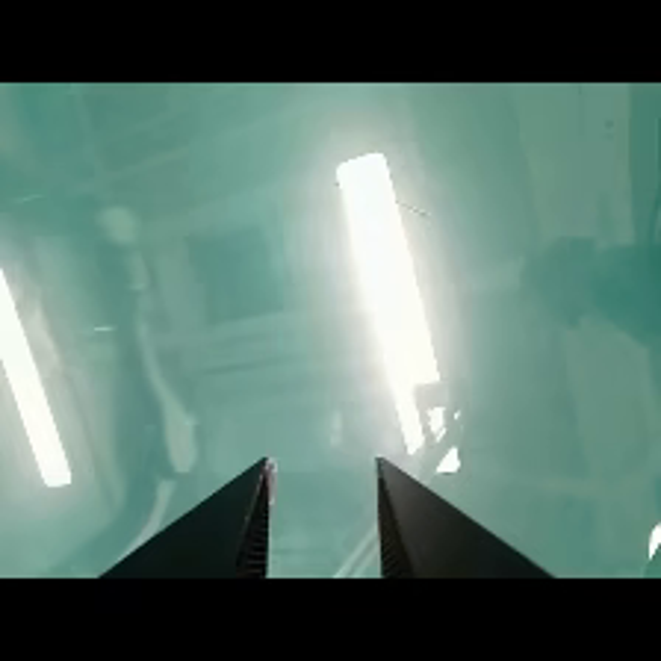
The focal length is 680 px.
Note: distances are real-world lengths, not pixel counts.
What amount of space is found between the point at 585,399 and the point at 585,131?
0.113 metres

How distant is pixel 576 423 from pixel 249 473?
7.30 inches

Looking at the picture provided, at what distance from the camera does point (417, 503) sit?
0.160 m

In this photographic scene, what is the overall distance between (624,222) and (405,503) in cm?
17.8

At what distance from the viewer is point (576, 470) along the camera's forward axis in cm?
31.1

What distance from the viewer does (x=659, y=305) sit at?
0.275 meters

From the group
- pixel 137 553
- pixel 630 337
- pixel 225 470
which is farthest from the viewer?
pixel 225 470

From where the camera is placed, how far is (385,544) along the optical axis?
0.181 metres

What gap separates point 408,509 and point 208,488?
0.267 m

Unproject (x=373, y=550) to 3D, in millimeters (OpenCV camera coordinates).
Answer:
(47, 101, 372)

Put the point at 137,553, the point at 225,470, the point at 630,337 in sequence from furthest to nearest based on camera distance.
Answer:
the point at 225,470
the point at 630,337
the point at 137,553

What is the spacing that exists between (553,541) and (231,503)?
0.222m

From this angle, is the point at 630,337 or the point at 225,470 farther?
the point at 225,470

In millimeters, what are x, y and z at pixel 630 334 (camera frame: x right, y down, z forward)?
(143, -14, 283)

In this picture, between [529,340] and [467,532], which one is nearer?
[467,532]

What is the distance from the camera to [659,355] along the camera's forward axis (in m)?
0.282

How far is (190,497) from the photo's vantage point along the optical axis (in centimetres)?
41.8

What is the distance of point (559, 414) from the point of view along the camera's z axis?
30.6 cm

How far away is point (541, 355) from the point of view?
0.302 m

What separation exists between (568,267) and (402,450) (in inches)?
4.72

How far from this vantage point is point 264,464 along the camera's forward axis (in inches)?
7.52

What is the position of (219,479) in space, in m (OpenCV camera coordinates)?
(-0.040, 0.067, 0.403)
